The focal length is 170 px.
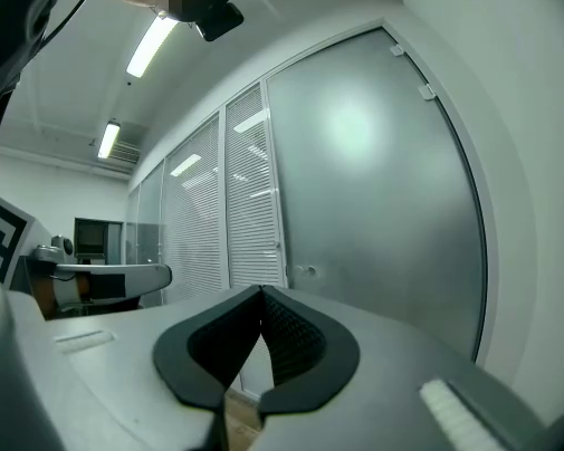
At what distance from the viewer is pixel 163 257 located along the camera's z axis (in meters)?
1.569

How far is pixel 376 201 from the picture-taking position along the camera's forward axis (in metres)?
0.651

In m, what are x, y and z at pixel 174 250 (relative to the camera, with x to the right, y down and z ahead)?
(-1.018, 0.264, 1.440)

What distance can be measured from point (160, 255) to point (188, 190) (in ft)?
2.854

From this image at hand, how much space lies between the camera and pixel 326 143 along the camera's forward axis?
2.489 feet

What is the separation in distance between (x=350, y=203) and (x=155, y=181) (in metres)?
2.313

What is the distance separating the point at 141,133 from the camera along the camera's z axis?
7.584ft

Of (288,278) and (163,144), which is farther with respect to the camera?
(163,144)

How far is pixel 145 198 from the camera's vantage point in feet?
6.529

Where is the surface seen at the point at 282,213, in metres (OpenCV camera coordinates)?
(0.001, -0.061, 0.879)

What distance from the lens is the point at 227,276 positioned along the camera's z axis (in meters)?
1.045

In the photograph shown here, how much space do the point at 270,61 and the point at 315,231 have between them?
4.218 feet

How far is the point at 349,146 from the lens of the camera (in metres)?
0.705

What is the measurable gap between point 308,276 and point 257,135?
2.893ft

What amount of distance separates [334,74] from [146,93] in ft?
9.323

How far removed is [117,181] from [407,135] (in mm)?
4566

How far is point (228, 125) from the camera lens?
1.131 metres

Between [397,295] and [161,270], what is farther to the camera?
[397,295]

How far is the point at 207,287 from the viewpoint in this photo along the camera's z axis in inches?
46.02

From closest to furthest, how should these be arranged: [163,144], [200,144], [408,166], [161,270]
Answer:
[161,270] → [408,166] → [200,144] → [163,144]

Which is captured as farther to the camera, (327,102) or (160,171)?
(160,171)

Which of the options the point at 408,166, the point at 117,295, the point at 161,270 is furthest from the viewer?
the point at 408,166

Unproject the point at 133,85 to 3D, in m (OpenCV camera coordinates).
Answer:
(-2.184, -2.030, 1.422)
